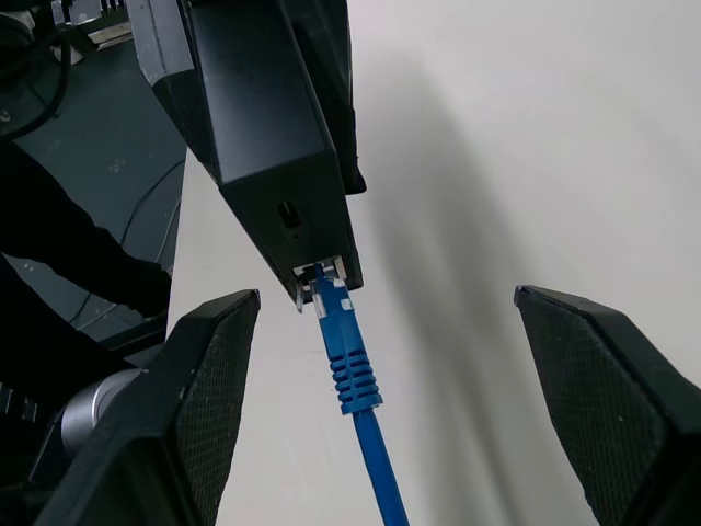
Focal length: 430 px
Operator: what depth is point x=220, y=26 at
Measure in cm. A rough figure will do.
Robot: about 8 centimeters
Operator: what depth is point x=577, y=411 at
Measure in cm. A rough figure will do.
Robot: about 8 centimeters
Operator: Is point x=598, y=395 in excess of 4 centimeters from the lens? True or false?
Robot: true
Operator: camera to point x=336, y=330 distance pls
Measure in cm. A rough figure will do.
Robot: about 10 centimeters
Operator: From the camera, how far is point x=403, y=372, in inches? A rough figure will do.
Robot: about 7 inches
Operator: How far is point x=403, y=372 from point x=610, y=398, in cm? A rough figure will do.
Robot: about 12 centimeters
